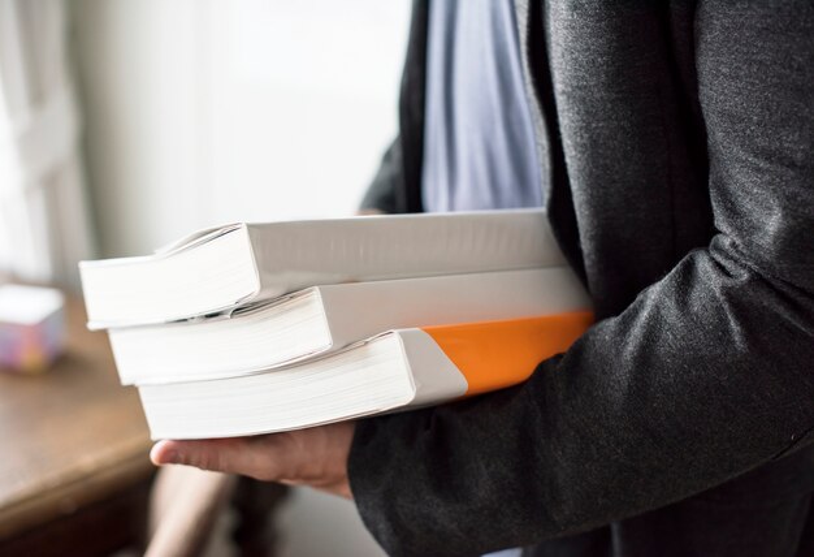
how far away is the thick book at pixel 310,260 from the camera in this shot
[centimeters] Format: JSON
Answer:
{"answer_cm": 66.9}
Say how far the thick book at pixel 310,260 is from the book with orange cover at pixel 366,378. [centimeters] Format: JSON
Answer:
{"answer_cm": 6.9}
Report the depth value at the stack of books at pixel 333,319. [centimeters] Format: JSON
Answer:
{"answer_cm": 66.0}
